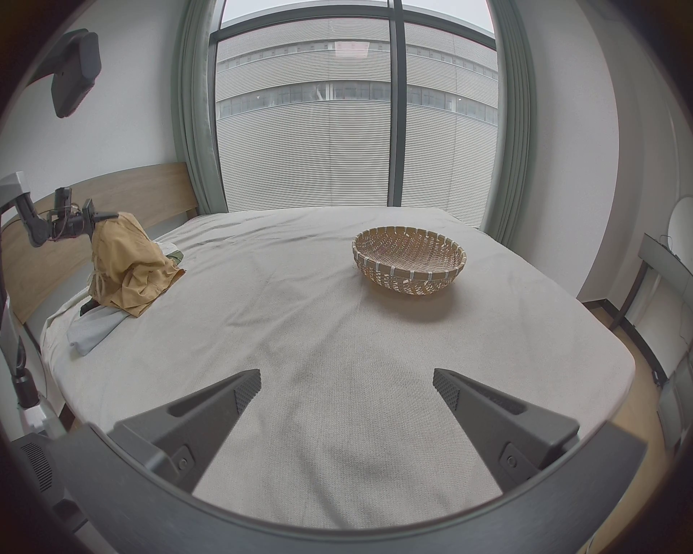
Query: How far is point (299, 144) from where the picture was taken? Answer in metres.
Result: It's 1.191 metres away.
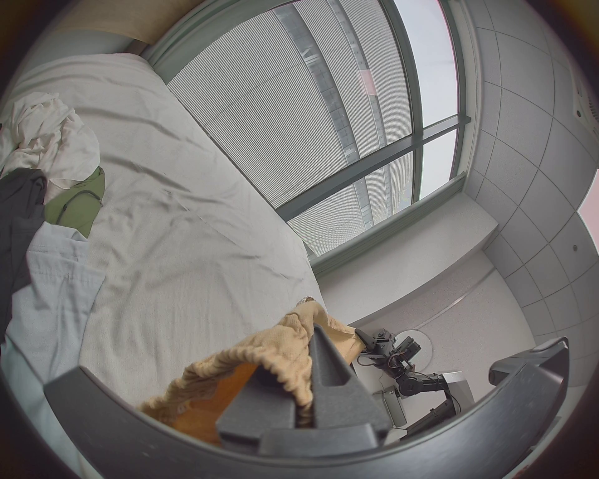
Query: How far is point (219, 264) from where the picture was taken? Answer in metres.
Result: It's 0.430 metres away.
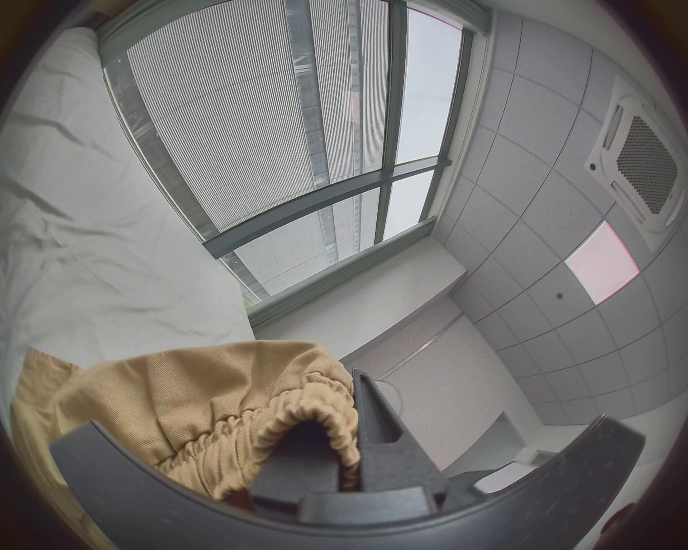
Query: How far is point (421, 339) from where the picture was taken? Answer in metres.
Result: It's 2.599 metres away.
